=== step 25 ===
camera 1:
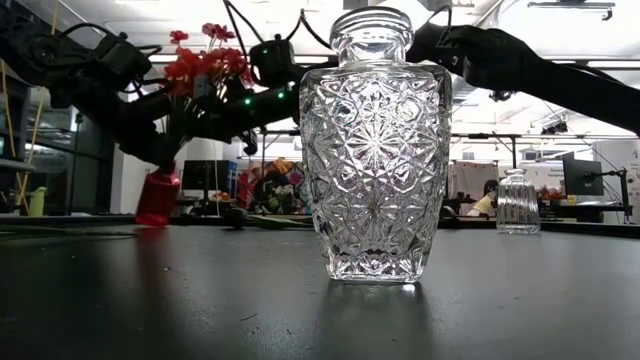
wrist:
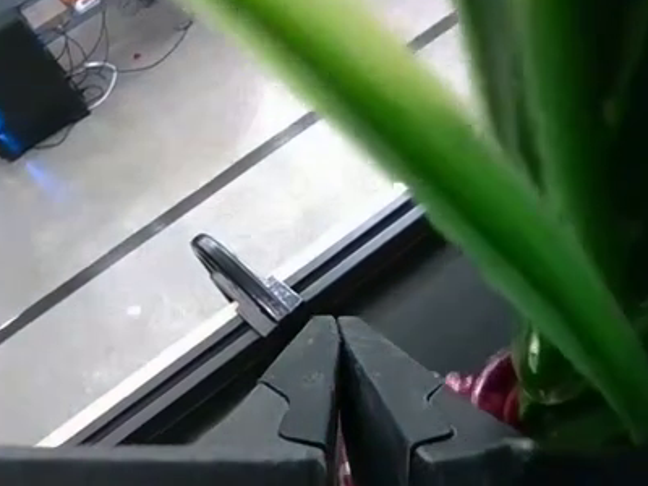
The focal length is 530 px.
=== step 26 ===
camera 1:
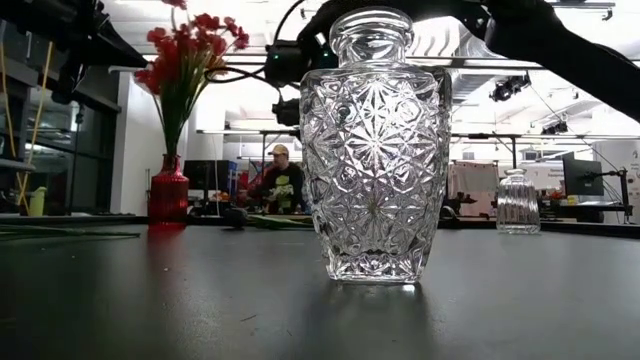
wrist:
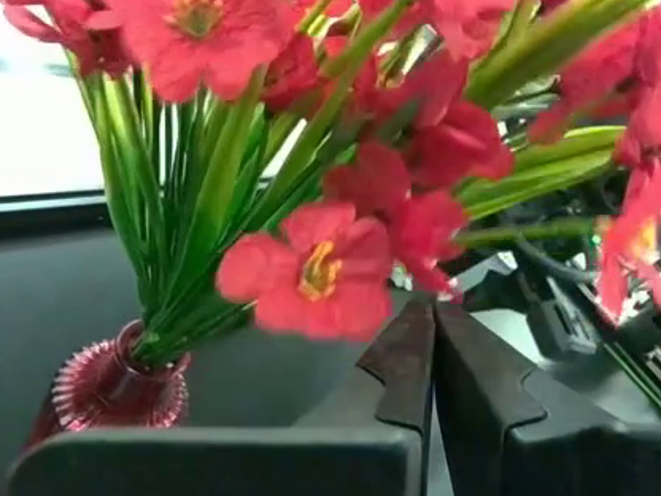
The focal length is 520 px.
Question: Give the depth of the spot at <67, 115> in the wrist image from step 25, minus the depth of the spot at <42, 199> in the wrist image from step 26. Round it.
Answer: 2.1 m.

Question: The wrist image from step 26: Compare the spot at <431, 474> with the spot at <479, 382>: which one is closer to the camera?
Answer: The spot at <479, 382>.

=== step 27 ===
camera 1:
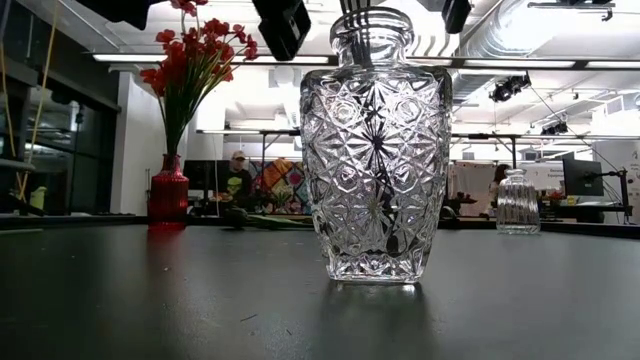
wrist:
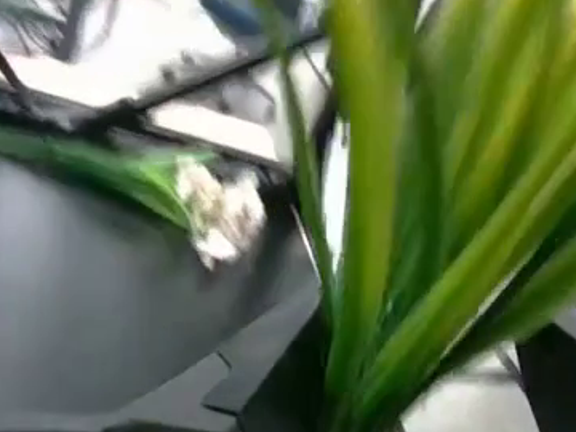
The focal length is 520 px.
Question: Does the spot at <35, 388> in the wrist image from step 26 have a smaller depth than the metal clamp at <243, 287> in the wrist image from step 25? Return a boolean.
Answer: False

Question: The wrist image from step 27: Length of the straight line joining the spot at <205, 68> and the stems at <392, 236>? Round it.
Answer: 0.5 m.

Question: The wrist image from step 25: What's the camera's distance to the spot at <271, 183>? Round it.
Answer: 1.7 m.

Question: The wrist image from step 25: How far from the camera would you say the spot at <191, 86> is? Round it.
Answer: 2.3 m.

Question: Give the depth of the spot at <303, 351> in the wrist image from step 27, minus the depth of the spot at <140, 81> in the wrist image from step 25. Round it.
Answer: -2.4 m.

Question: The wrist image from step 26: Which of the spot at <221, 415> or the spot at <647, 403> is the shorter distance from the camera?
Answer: The spot at <221, 415>.

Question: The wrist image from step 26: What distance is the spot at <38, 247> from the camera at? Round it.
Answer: 0.4 m.

